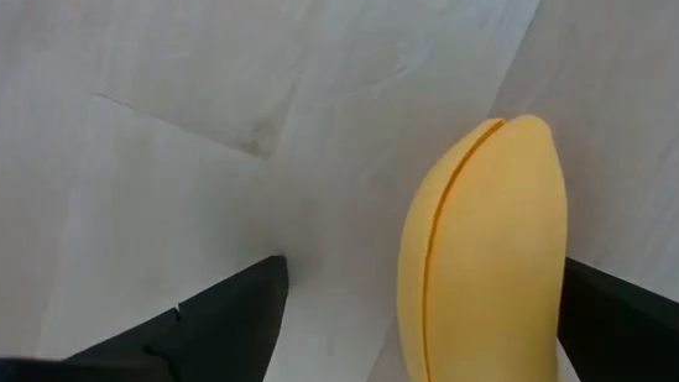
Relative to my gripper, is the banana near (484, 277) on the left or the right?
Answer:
Right, as far as I can tell.
